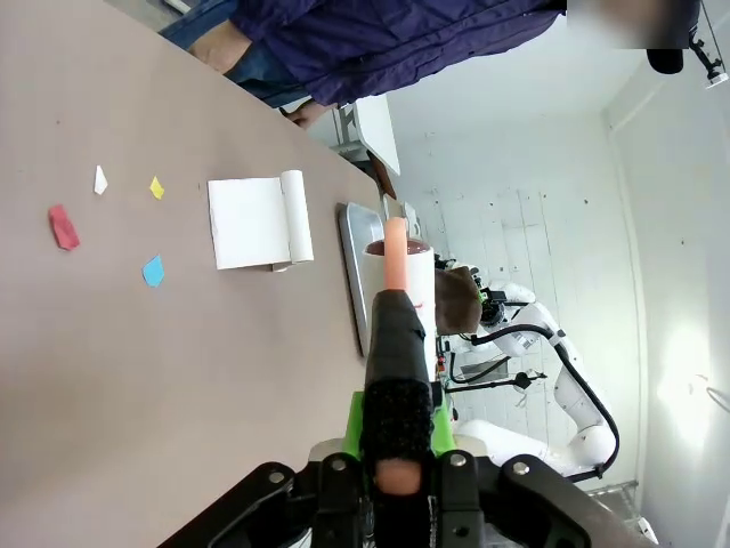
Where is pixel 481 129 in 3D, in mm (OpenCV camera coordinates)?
(1253, -1619, 4140)

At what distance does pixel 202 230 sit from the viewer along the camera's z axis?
1.384 feet

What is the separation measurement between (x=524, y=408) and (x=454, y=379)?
5.289ft

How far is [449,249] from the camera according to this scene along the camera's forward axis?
4239 mm

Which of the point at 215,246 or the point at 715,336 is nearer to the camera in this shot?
the point at 215,246

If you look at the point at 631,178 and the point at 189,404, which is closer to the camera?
the point at 189,404

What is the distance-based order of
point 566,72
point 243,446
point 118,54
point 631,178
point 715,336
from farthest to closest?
point 631,178 > point 566,72 > point 715,336 > point 243,446 > point 118,54

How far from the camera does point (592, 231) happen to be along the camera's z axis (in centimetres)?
377.4

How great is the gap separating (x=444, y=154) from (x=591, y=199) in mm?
1636

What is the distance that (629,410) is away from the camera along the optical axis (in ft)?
11.68

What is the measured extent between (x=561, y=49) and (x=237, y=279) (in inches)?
135.51

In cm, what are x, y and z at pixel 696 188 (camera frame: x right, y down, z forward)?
(241.6, -66.9, 228.5)

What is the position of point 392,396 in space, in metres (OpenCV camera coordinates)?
(0.008, 0.032, 0.112)

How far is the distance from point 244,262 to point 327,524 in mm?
396

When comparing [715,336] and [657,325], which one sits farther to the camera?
[657,325]

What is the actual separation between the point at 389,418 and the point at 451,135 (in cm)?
453.5

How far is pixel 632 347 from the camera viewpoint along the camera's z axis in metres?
3.57

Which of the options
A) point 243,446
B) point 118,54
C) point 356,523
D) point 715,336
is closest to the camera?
point 356,523

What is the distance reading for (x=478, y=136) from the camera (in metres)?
4.16

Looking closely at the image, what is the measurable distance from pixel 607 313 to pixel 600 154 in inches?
64.86

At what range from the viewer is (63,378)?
0.763 feet

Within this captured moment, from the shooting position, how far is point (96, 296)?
10.86 inches

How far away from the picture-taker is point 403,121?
165.86 inches
